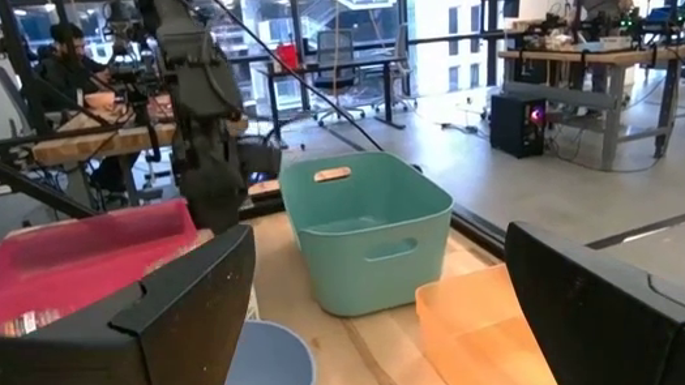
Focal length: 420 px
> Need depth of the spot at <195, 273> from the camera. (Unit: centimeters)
Maybe 7.8 centimeters.
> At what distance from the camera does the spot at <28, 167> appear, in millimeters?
1591 millimeters.
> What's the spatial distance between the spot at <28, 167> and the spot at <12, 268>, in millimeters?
Estimated: 1245 millimeters.
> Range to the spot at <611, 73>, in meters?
Roughly 3.130 meters.
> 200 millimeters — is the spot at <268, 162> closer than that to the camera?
no
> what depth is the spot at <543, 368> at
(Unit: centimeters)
It's roughly 40.2 centimeters from the lens.
